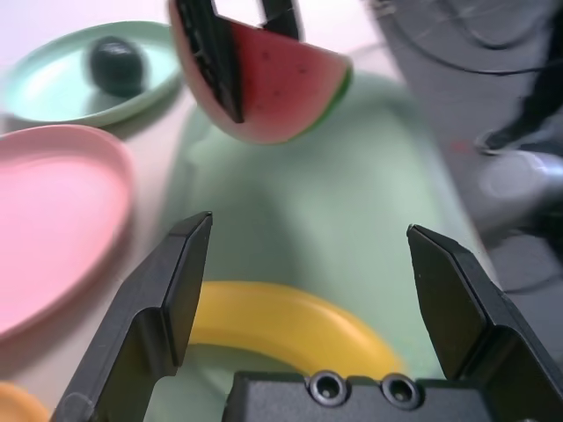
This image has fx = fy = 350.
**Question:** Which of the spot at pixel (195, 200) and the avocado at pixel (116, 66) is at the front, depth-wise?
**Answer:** The nearer one is the spot at pixel (195, 200).

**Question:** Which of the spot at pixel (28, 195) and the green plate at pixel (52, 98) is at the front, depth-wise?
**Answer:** The nearer one is the spot at pixel (28, 195).

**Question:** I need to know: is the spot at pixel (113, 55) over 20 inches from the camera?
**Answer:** No.

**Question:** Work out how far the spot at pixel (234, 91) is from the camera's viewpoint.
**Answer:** I'd estimate 18.4 centimeters.

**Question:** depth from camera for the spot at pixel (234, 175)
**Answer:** The depth is 27.8 centimeters.

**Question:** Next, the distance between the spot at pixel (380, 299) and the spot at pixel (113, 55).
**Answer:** The distance is about 31.7 centimeters.

